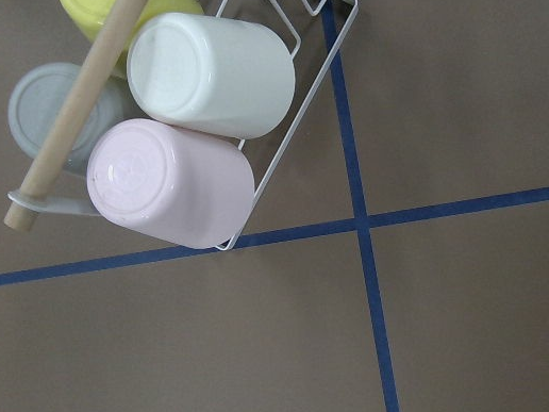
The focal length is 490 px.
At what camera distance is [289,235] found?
0.405m

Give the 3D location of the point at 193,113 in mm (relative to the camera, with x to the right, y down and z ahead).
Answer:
(-43, -49, 263)

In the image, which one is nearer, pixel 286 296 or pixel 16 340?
pixel 286 296

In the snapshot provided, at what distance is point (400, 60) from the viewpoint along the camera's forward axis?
1.282 ft

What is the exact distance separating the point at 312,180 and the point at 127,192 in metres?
0.180

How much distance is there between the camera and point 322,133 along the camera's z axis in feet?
1.318

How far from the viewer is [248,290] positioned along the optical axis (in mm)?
410

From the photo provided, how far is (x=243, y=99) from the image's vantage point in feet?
0.919

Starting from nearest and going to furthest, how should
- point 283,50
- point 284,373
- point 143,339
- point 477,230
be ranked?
point 283,50, point 477,230, point 284,373, point 143,339

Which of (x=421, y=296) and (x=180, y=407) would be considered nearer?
(x=421, y=296)

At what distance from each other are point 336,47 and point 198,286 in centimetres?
22.8

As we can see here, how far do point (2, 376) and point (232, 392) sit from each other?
0.214 meters

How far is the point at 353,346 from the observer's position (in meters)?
0.390

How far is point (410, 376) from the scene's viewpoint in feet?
1.248

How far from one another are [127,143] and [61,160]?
0.114ft

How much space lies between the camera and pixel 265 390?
0.404 meters

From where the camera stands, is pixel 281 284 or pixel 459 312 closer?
pixel 459 312

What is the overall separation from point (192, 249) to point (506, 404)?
0.899 feet

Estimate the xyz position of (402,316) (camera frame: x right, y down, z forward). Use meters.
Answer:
(0.100, 0.086, 0.383)

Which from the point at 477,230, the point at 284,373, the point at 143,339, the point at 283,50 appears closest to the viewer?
the point at 283,50

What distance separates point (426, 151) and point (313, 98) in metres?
0.100

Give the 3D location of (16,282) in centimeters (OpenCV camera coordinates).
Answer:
(-23.2, 6.9, 45.5)

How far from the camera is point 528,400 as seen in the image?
1.187ft
